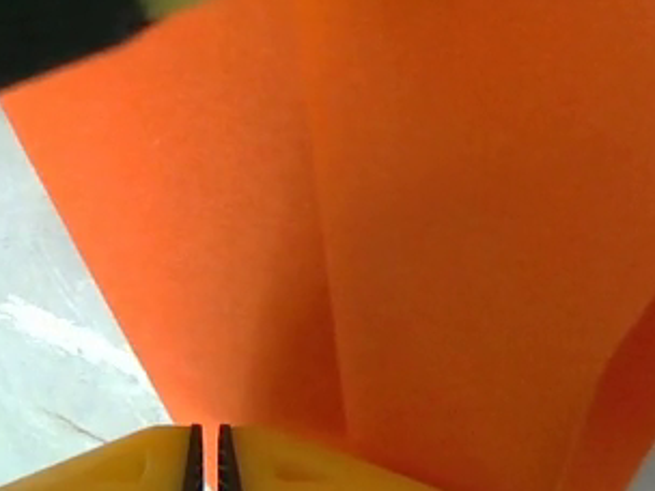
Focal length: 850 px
<question>From where this photo was taken, how far away is the surface at (455, 13)?</question>
<answer>71 mm</answer>
<question>camera to the surface at (453, 117) distance pls</question>
<answer>75 mm</answer>
<question>What's the depth of the surface at (108, 201) in this frame?</question>
<answer>98 mm</answer>
<question>the camera and the surface at (190, 57) more than 100 mm apart?</question>
<answer>no</answer>
<question>Please tell me the depth of the surface at (477, 302) as seen from the camera.</question>
<answer>83 mm</answer>
<question>Answer this for the image: the surface at (337, 22) closer to the camera than the surface at (87, 337)?</question>
<answer>yes</answer>
<question>Roughly how far is the surface at (190, 57) from the surface at (337, 22) in the actual scene?</question>
<answer>17 mm</answer>
<question>What is the true 3D distance from the surface at (87, 337) to the surface at (455, 13)?</question>
<answer>69 mm</answer>
